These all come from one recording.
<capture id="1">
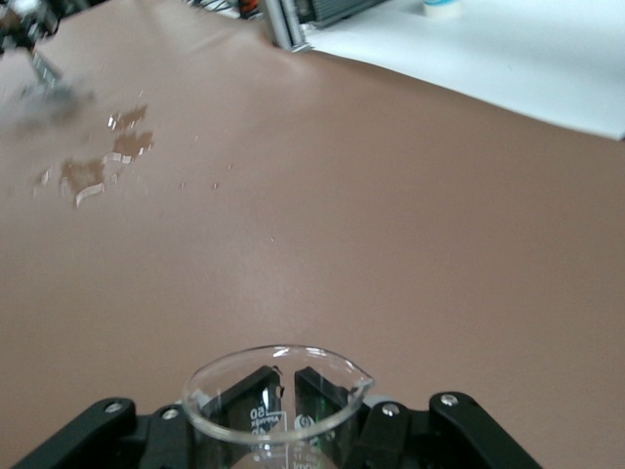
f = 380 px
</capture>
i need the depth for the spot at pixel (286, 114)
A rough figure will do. It's roughly 468 mm from the lens.
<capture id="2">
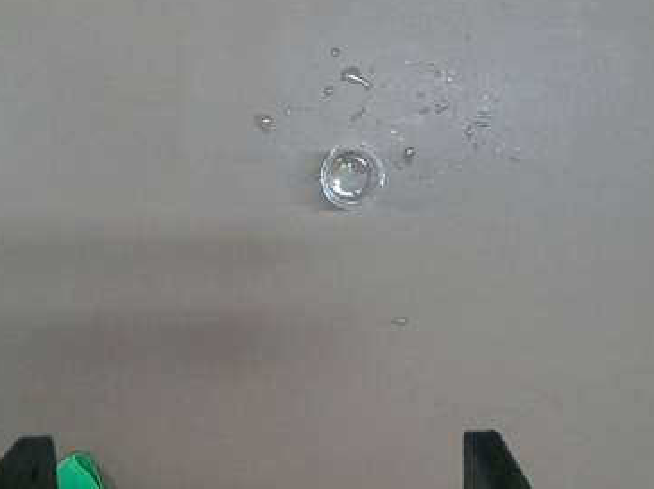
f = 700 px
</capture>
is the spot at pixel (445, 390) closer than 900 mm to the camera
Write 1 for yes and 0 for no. 1
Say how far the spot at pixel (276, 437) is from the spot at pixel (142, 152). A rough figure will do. 281 mm
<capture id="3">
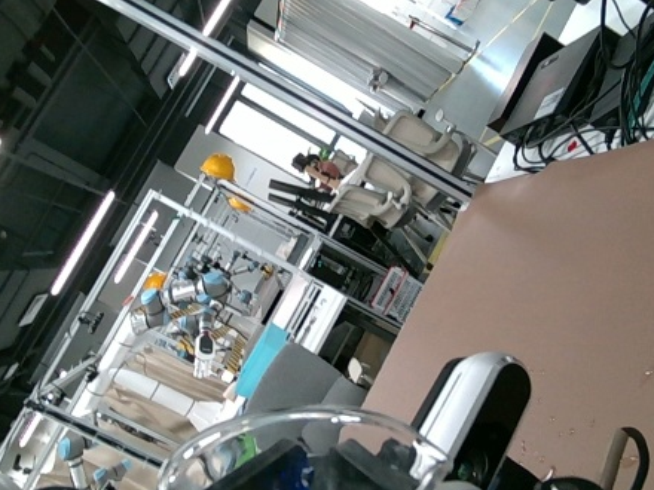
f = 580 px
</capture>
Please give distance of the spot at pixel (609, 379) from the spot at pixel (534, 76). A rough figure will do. I'd say 799 mm.
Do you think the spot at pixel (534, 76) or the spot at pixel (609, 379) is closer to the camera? It's the spot at pixel (609, 379).
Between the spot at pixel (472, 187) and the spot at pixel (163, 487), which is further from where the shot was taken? That's the spot at pixel (472, 187).
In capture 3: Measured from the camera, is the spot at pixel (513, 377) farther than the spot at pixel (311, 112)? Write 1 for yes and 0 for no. 0
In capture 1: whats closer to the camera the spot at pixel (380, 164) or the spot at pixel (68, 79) Closer: the spot at pixel (380, 164)
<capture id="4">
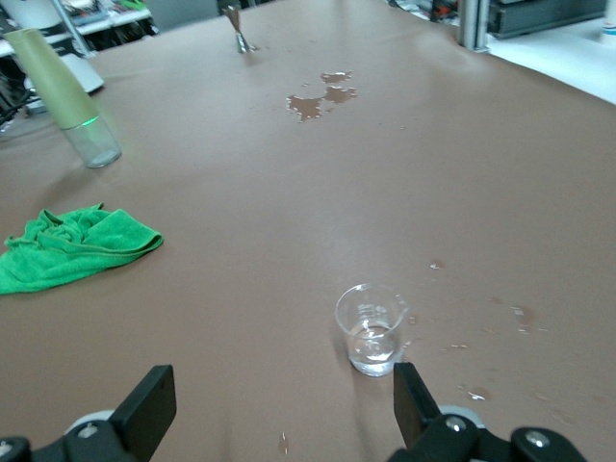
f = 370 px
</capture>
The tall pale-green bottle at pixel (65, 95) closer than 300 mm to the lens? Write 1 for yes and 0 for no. 0
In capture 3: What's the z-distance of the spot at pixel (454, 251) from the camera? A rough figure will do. The camera is 1227 mm from the spot at pixel (454, 251).
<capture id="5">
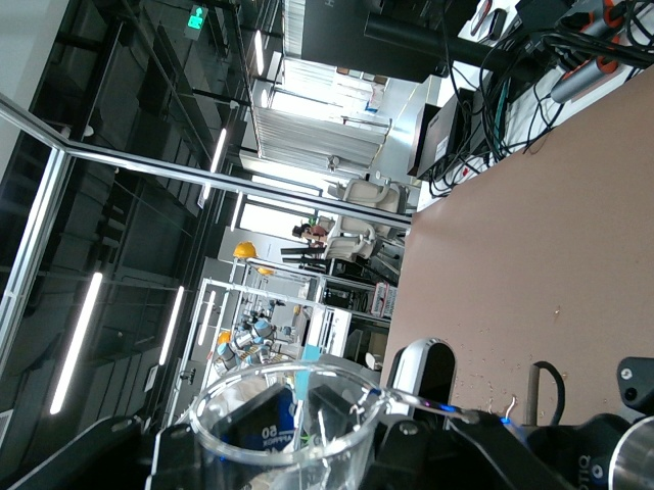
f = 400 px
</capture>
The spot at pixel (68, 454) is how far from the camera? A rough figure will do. Depth: 89 mm.
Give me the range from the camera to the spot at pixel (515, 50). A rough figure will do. 705 mm or so.
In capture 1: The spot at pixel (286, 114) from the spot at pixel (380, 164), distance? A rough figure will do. Around 167 mm.
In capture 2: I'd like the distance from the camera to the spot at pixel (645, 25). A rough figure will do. About 589 mm.
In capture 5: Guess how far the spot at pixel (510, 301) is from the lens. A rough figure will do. Around 629 mm.
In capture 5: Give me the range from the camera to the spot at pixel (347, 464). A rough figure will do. Close to 92 mm.
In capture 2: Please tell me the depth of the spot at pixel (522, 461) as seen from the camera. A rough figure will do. It's about 638 mm away.
